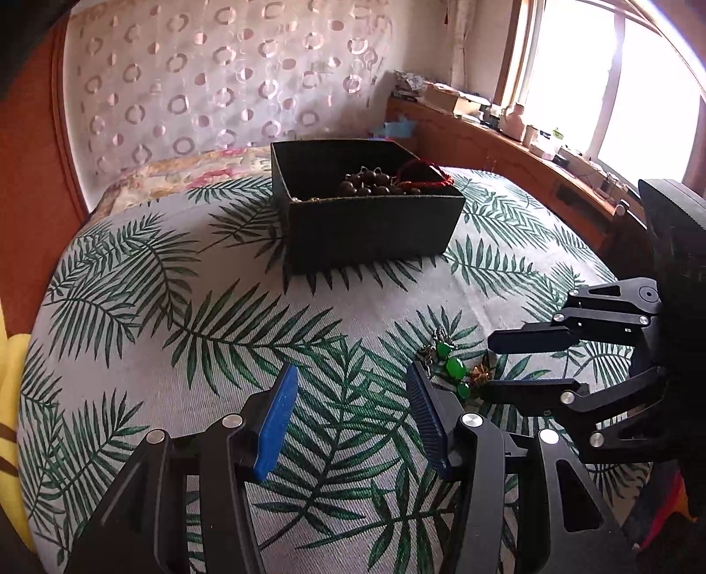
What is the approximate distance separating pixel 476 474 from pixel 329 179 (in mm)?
261

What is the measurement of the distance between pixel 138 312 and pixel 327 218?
14.6cm

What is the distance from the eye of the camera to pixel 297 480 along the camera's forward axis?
3.99 inches

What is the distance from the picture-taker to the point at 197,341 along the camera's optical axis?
0.141 m

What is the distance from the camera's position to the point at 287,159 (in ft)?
0.734

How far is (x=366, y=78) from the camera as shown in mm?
1545

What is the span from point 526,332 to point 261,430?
0.482 feet

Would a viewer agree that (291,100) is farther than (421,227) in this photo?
Yes

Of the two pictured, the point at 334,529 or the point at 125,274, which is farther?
the point at 125,274

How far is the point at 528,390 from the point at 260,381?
13.8cm

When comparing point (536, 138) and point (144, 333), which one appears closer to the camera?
point (144, 333)

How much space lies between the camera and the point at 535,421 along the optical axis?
0.417ft

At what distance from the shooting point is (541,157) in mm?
1001

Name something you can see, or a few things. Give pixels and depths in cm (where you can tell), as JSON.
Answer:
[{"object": "window ledge", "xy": [542, 157]}, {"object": "black open box", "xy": [375, 221], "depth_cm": 16.8}, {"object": "red cord bracelet", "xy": [424, 175]}, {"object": "leaf-print cloth", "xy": [221, 309], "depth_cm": 15.8}, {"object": "necklace", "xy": [452, 367]}]

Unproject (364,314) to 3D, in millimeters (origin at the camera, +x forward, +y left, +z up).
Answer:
(169, -7, -8)

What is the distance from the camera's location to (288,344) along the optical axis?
0.487 feet

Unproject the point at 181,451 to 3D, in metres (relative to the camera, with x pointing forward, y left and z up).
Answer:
(0.061, 0.052, -0.046)

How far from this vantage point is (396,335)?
16.1 centimetres
